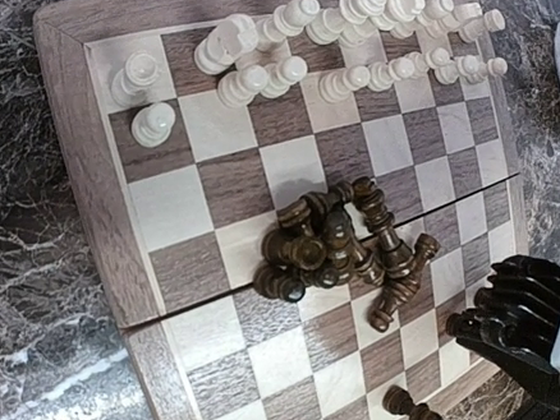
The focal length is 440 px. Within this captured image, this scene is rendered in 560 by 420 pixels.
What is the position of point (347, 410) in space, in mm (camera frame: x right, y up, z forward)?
(40, -112, 228)

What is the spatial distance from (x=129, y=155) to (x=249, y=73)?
5.9cm

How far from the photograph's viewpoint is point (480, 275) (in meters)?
0.28

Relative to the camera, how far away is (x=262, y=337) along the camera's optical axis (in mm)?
201

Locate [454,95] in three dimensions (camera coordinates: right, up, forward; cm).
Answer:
(11.2, 7.4, 26.0)

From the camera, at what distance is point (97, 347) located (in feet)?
0.62

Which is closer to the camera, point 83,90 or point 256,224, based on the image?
point 83,90

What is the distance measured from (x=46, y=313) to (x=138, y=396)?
63 millimetres

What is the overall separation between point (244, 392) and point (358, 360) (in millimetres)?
68

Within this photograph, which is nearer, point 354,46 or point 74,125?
point 74,125

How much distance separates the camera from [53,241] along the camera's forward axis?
180 mm

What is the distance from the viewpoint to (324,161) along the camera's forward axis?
0.21 meters

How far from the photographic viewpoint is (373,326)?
0.733 feet

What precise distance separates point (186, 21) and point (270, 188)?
86 millimetres

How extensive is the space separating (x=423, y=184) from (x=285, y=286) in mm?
116

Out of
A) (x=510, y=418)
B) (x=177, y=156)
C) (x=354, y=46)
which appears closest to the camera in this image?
(x=177, y=156)

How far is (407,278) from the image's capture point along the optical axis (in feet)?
0.73

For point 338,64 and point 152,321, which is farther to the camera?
point 338,64

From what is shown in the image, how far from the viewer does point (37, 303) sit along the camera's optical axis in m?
0.18

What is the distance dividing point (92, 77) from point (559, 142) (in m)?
0.41

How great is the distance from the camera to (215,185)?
189mm

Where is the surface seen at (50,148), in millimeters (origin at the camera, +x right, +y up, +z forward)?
(-103, 29, 179)

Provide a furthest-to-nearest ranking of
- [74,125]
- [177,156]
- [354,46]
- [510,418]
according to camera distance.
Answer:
1. [510,418]
2. [354,46]
3. [177,156]
4. [74,125]
